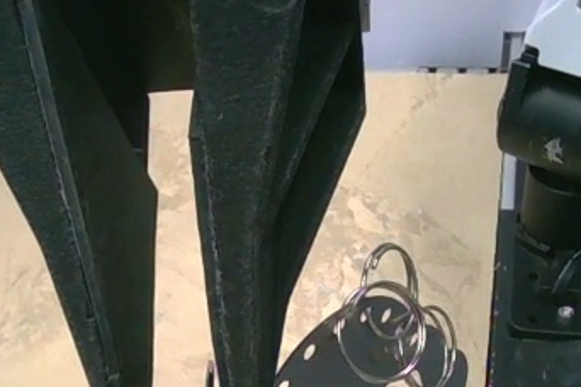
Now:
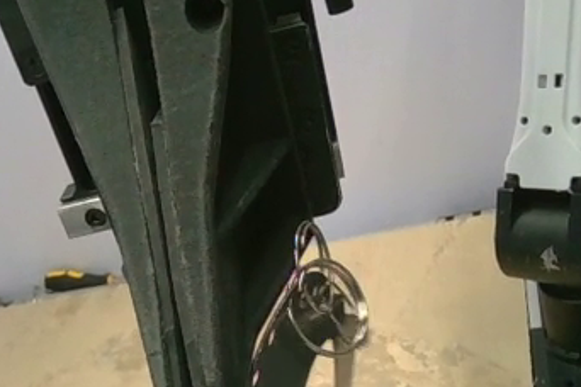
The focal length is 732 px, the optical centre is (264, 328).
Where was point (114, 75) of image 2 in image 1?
moved
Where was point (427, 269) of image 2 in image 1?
[402, 122]
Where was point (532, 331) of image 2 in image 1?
[502, 212]
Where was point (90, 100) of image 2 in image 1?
moved
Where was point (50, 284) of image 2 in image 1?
out of view
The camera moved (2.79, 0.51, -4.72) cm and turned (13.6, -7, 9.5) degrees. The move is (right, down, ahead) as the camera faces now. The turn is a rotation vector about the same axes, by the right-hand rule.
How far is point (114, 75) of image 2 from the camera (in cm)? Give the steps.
Same point in image 1: it moved, so can't triangulate
Depth by eye ≈ 14.3 cm
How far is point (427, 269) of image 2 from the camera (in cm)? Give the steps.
Same point in image 1: (402, 122)
Lens distortion: small
Corrected for the turn = (402, 122) rotated by (-13.6, 7, -9.5) degrees = (468, 270)
Disparity in x = 468 - 427 = 41 px
Pixels from centre = 468 - 264 = 204 px
Depth = (focal length * move right - pixels from centre * move ahead) / disparity = (732 * 2.79 - 204 * (-4.72)) / 41 = (2042.28 - (-962.88)) / 41 = 3005.16 / 41 = 73.3 cm
